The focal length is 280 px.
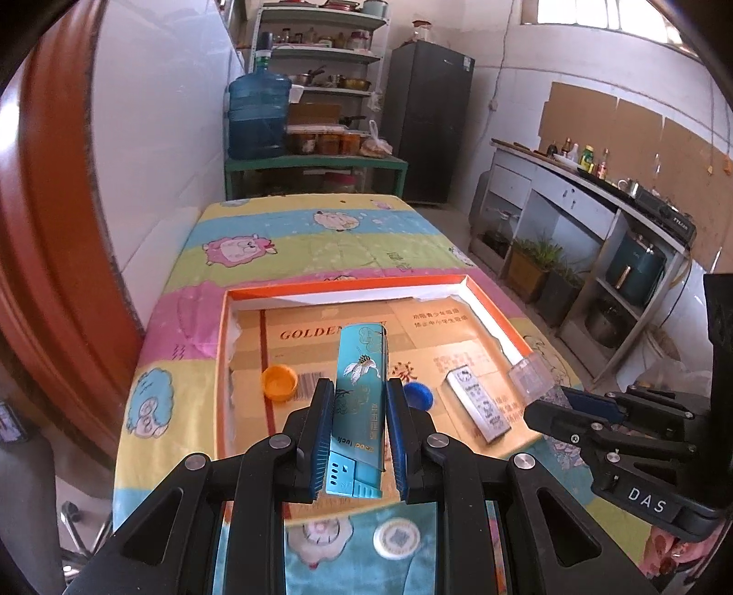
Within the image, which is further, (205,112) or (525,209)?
(525,209)

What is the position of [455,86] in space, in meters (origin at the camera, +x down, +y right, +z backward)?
(-1.835, 0.758, -1.643)

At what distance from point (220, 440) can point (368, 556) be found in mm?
128

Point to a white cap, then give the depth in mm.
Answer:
(396, 539), 139 mm

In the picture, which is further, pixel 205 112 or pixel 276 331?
pixel 205 112

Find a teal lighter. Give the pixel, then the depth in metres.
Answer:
[360,397], 0.118 metres

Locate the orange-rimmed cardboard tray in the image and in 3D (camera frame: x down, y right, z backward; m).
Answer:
[348, 286], at (-0.031, -0.015, -0.318)

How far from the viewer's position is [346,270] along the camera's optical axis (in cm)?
39.0

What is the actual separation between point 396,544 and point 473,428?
12.5 cm

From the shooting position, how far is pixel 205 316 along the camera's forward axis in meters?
0.288

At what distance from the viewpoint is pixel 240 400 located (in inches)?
8.38

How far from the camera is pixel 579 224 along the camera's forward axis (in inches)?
46.24

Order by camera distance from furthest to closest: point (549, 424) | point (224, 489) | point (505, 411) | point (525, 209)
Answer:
point (525, 209) > point (505, 411) > point (549, 424) > point (224, 489)

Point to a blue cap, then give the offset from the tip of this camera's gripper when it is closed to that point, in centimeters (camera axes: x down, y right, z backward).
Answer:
(419, 395), offset (3.5, 5.0, -10.1)

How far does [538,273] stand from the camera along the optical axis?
1.211m

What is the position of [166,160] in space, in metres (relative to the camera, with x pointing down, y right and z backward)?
(-0.243, -0.308, -0.319)

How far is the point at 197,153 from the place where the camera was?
0.505 m

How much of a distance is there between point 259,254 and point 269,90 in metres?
0.935

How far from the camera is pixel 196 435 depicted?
183 mm

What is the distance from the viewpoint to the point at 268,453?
0.239 feet

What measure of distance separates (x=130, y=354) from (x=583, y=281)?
1.553 metres
